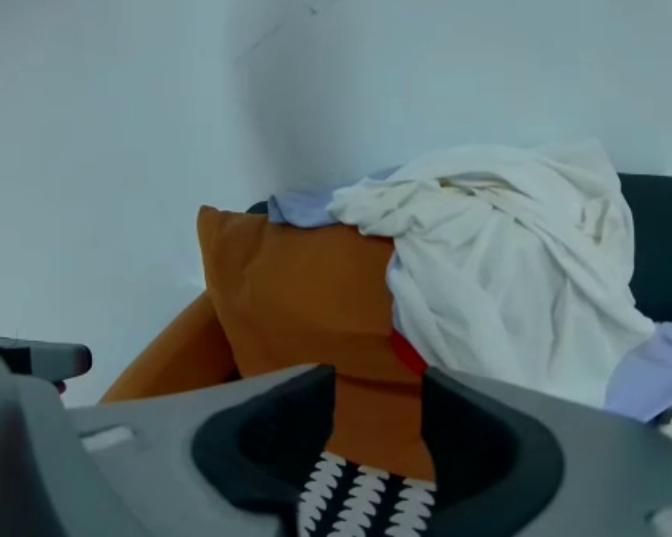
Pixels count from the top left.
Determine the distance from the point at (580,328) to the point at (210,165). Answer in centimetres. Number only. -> 76.9
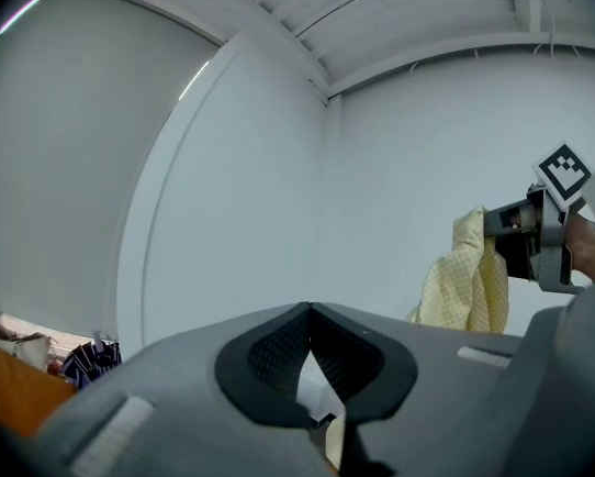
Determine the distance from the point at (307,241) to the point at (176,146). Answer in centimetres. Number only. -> 88.8
